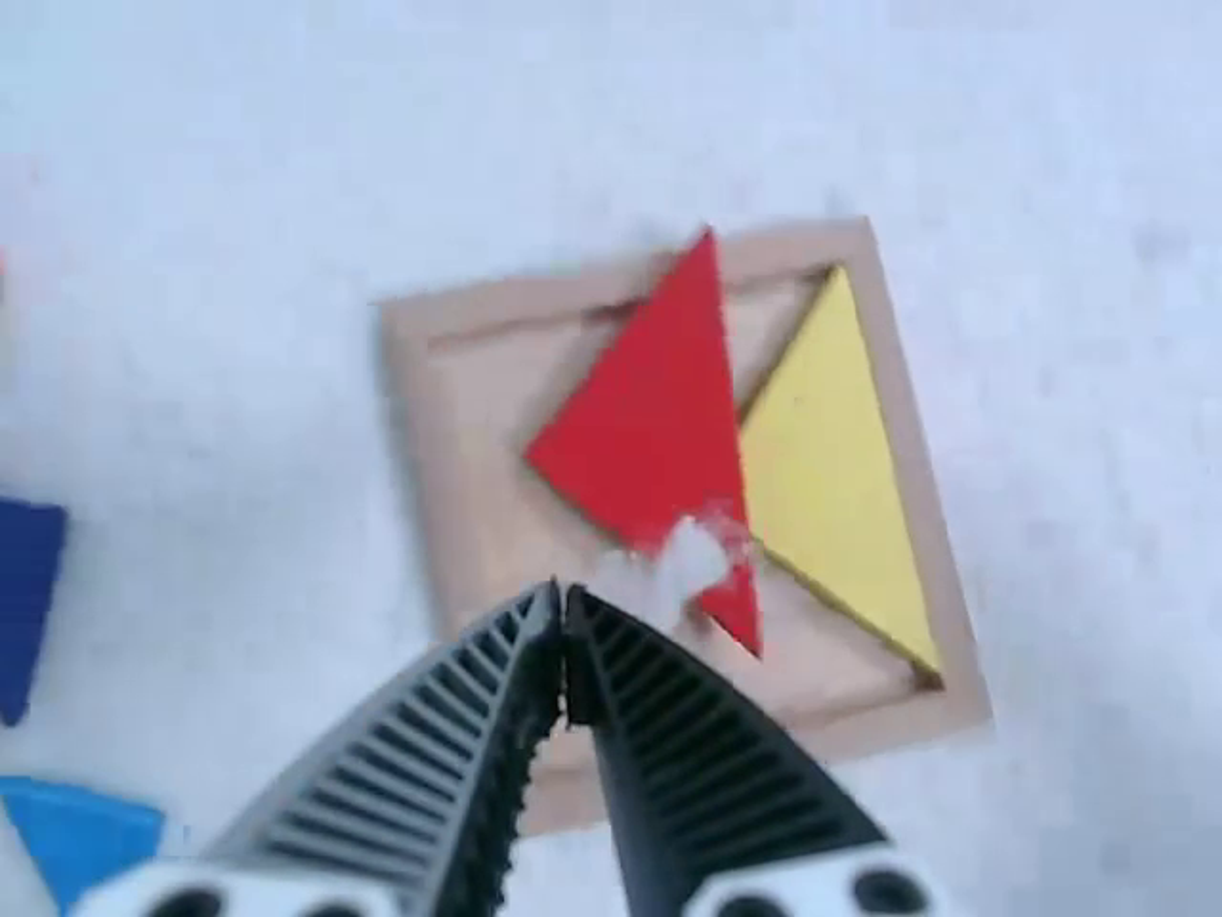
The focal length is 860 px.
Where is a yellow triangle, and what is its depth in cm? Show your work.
Position in the image: (831, 480)
Endpoints: (750, 503), (895, 470)
Size in pixels = √((895 − 750)² + (503 − 470)²) = 149 px
Real size ≈ 3.7 cm
Distance from the camera = focal length × real size ÷ size in pixels = 860 × 3.7 ÷ 149 = 21.4 cm
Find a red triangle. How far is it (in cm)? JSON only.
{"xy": [650, 430], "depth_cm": 20.7}
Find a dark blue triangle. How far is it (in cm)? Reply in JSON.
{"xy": [23, 575], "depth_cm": 18.7}
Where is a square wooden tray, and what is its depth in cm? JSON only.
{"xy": [468, 461], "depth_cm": 20.7}
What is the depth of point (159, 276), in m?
0.206
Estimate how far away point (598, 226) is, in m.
0.218
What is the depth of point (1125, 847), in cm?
21.1
